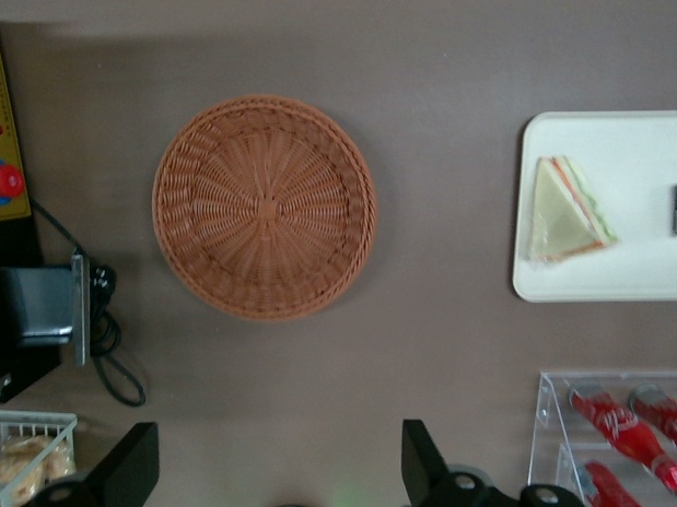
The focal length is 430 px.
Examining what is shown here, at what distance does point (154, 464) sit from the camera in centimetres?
13.6

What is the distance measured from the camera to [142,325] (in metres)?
0.635

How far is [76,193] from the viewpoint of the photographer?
59.7 cm

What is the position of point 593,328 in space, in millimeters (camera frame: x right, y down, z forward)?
(384, 113, 632)

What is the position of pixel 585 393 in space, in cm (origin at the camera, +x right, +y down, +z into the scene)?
(37.4, 21.3, 63.4)

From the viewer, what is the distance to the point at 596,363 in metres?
0.642

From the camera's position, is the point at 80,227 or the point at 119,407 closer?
the point at 80,227

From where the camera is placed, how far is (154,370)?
64.9 centimetres

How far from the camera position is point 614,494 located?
55.1cm

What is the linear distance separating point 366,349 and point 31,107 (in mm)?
577

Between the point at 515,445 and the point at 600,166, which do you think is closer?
the point at 600,166

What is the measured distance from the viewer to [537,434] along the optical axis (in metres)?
0.666

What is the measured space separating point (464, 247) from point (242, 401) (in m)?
0.412

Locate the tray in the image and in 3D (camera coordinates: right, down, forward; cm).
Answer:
[602, 279], at (38.5, 3.7, 61.4)

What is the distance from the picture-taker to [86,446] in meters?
0.675

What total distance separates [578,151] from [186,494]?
2.622 feet

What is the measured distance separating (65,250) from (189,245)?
193 mm

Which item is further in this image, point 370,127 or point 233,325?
point 233,325
